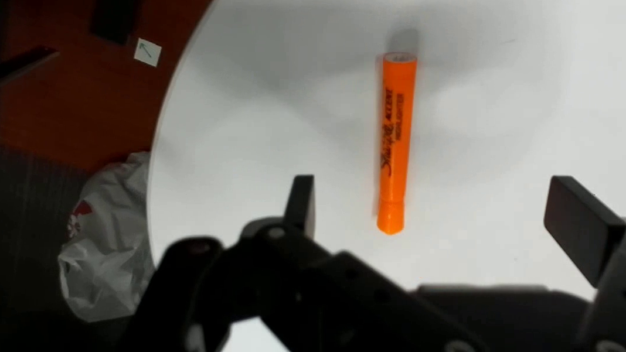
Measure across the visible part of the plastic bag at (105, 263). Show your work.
True size ≈ 32.9 cm
Edges: (102, 169), (108, 319)
Apparent size = √((108 − 102)² + (319 − 169)²) = 150 px
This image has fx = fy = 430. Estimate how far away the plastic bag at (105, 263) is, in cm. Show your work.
Depth = focal length × true size / apparent size = 430 × 32.9 / 150 = 94.3 cm
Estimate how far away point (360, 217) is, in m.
0.292
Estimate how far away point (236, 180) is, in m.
0.274
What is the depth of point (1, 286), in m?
1.201
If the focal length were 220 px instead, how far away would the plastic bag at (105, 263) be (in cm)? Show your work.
Depth = focal length × true size / apparent size = 220 × 32.9 / 150 = 48.3 cm
